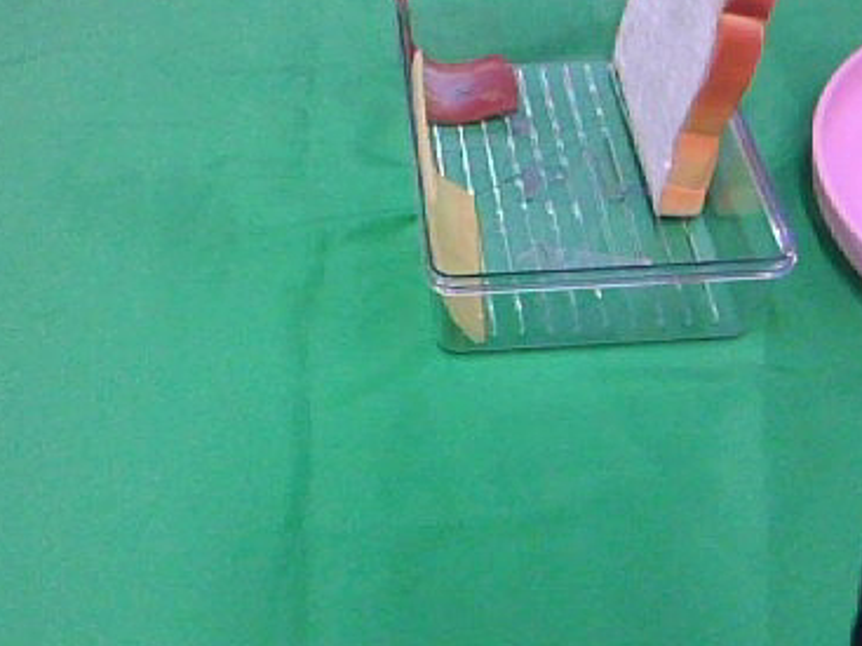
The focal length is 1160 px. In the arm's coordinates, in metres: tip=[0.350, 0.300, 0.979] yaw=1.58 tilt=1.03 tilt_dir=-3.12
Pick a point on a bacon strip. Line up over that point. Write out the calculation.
Bacon strip: at (473, 88)
Going straight down, the gripper lands: below the picture
Offset right in the picture ≈ 0.039 m
Offset up in the picture ≈ 0.350 m
Picture right, in the arm's axes = (cos(yaw), sin(yaw)) = (cos(1.58), sin(1.58)) = (-0.009, 1.000)
Picture up, in the arm's axes = (-sin(yaw), cos(yaw)) = (-1.000, -0.009)
Move = offset right · picture right + offset up · picture up = 0.039 · (-0.009, 1.000) + 0.350 · (-1.000, -0.009) = (-0.350, 0.036) m
New position = tip + move = (0.350, 0.300) + (-0.350, 0.036) = (0.000, 0.336) m
Distance to move = √((-0.350)² + 0.036²) = 0.352 m
Lined up before the move (within 0.02 m)? 0.352 ≥ 0.02, so no
